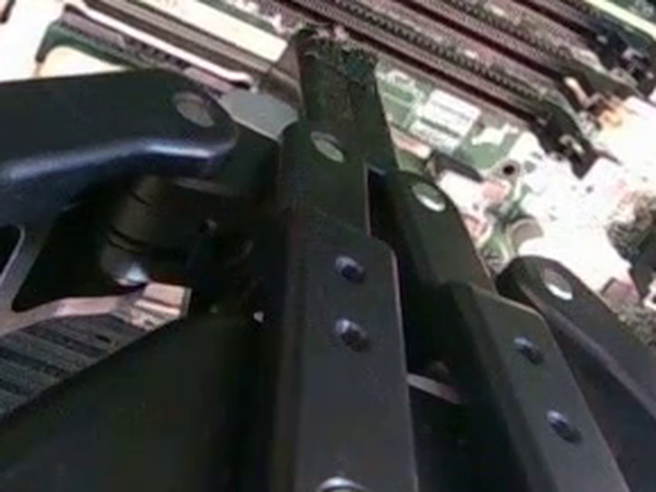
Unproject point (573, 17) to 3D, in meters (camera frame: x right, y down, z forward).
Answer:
(0.047, -0.044, 0.173)

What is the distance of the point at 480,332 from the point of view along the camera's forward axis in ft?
0.314

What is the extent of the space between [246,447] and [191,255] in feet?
0.135

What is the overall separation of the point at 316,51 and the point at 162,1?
0.037 meters

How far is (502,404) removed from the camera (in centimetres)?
8.7

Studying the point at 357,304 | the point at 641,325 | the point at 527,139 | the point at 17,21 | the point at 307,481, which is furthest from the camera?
the point at 641,325

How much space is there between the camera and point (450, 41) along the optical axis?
0.176 metres

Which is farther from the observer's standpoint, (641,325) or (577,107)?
(641,325)

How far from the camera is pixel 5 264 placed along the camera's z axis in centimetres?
9.5

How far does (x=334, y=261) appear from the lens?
0.306 ft

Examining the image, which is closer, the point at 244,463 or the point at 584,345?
the point at 244,463

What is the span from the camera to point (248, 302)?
96 mm

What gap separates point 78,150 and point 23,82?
12mm

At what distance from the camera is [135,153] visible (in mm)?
101

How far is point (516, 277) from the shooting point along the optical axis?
0.396 ft

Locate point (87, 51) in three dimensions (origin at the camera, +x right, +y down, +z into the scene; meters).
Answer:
(-0.047, -0.038, 0.169)

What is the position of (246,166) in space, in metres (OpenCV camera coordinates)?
(-0.011, -0.010, 0.117)

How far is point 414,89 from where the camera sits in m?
0.185

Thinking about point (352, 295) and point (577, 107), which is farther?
point (577, 107)

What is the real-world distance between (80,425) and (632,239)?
0.166 meters

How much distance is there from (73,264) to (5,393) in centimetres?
13.2

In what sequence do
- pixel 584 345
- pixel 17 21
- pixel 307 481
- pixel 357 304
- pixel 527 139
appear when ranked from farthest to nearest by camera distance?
1. pixel 527 139
2. pixel 17 21
3. pixel 584 345
4. pixel 357 304
5. pixel 307 481
